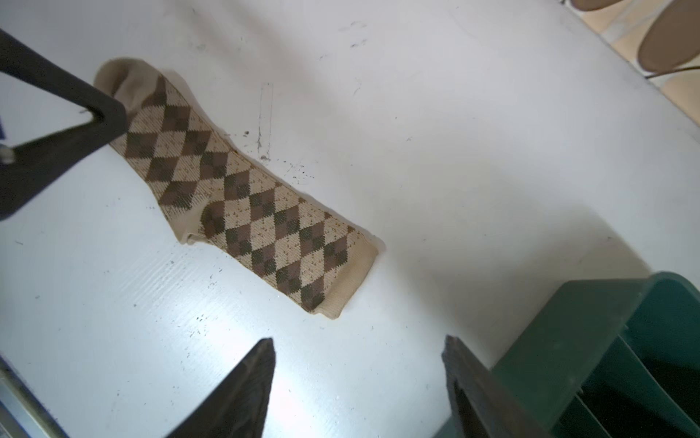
[request] Looking at this photo, what's the depth of the point at (x=606, y=155)? A rough figure will do. Reply in plain English.
[reply] That's 31cm.
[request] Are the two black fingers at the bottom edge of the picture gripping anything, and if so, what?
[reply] No, nothing
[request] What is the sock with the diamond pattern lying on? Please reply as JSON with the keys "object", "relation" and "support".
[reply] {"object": "sock", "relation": "on", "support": "white tabletop"}
[request] Please verify whether the lens is less than 12cm from the point at (x=458, y=314). Yes or no?
[reply] No
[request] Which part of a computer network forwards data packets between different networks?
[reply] A router
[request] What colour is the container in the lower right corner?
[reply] The container is dark green.
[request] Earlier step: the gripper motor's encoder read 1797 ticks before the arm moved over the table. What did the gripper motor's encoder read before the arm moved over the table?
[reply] 1797 ticks
